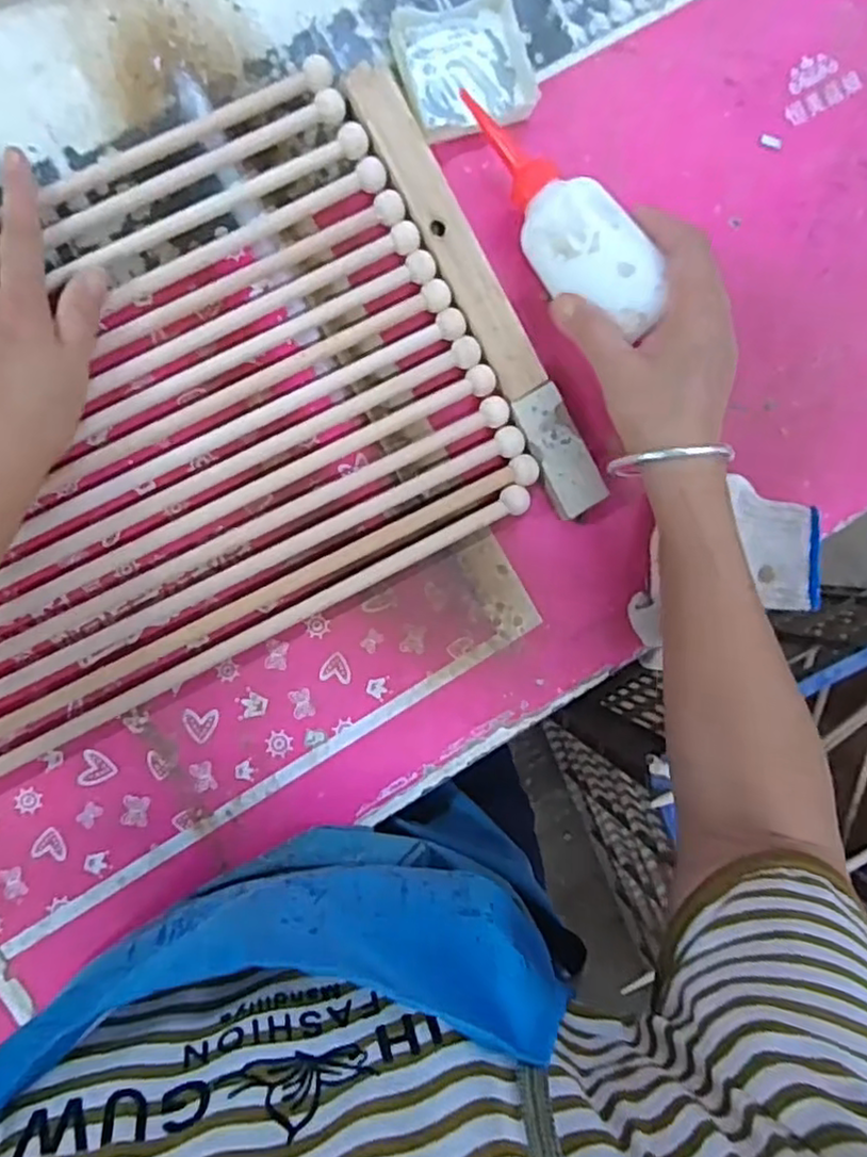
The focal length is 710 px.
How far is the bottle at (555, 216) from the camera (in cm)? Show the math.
Opposite edges: (460, 91), (661, 313)
True size ≈ 17.7 cm
Size in the image = √((661 - 460)² + (313 - 91)²) = 299 px
Distance from the camera = focal length × true size / size in the image = 710 × 17.7 / 299 = 42.0 cm
